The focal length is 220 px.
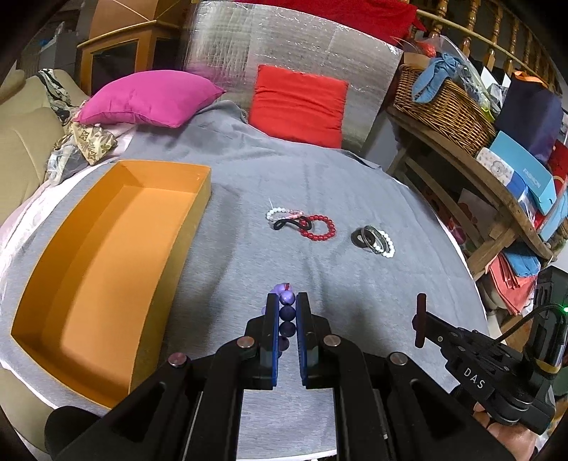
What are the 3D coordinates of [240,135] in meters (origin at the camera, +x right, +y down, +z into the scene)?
(-0.126, -0.316, 0.575)

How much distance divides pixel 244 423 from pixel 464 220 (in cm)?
94.3

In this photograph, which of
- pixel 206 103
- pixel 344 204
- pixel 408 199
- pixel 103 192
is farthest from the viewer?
pixel 408 199

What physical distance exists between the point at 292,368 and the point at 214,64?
1121 millimetres

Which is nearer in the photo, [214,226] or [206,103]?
[214,226]

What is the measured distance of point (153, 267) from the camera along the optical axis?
0.834ft

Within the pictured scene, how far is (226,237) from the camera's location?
32.6 centimetres

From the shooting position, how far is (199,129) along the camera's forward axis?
1.691 feet

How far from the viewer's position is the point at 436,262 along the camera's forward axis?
417 mm

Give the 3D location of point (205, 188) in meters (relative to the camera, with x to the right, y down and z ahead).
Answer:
(-0.125, -0.089, 0.327)

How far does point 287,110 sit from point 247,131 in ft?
0.813

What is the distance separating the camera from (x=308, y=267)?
31.5 cm

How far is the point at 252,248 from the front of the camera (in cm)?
32.0

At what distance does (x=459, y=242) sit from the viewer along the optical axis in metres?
0.731

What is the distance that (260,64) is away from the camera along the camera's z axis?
727 millimetres

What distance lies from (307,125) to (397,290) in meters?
0.713

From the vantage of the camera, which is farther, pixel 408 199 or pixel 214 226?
pixel 408 199

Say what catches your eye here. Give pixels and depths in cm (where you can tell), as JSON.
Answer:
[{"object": "pink pillow", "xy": [141, 97], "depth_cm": 35.8}, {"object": "white bead bracelet", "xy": [384, 244]}, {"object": "grey cloth", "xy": [355, 283], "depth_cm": 31.4}, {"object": "pale bead bracelet", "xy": [282, 212]}, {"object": "red bead bracelet", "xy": [318, 228]}, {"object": "wicker basket", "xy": [440, 106], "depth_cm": 50.0}]
